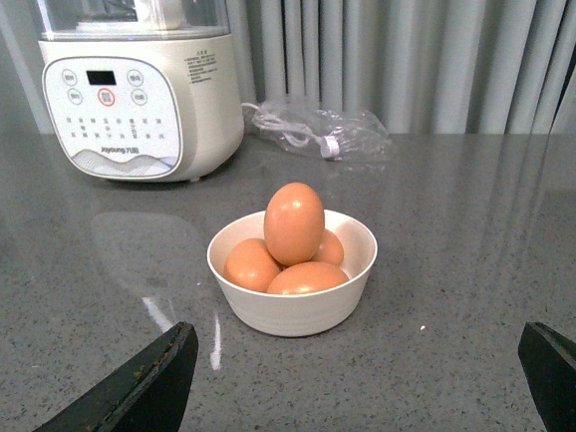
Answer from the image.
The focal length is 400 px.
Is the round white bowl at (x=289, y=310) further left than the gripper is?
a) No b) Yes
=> b
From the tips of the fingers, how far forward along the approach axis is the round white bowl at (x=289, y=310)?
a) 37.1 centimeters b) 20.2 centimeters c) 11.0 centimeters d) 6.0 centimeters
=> c
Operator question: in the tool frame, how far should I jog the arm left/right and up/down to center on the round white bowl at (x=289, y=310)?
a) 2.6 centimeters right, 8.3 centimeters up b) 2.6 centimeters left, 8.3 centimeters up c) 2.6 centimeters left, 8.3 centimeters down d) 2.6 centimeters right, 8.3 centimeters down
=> c
